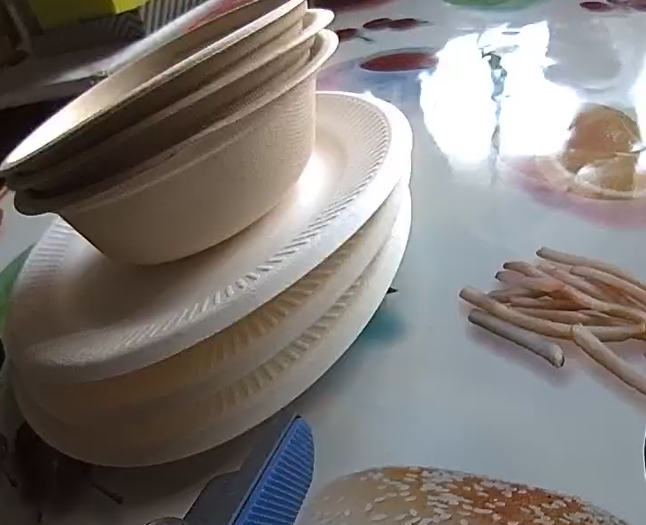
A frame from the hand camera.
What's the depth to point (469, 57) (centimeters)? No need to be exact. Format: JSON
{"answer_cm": 28}
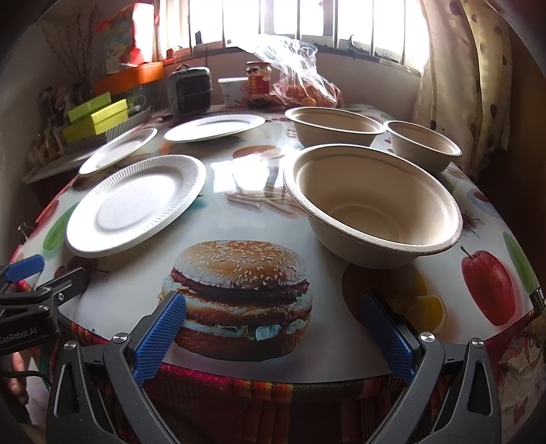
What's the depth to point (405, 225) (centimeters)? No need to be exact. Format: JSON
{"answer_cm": 15}
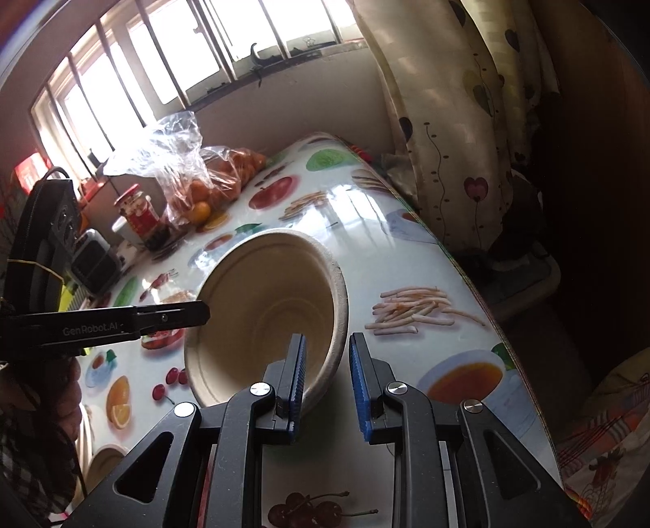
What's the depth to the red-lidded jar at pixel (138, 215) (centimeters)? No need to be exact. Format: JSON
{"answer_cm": 37}
